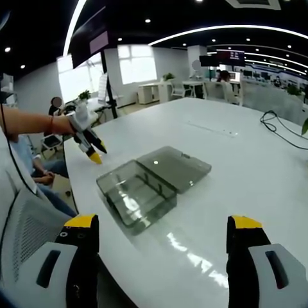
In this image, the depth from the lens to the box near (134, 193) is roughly 30.8 centimetres.
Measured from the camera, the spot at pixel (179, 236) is 20.3 centimetres away.
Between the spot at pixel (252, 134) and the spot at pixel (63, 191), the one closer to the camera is the spot at pixel (252, 134).
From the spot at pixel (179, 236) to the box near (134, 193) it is 14.7 centimetres.
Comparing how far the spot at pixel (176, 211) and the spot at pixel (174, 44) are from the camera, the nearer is the spot at pixel (176, 211).
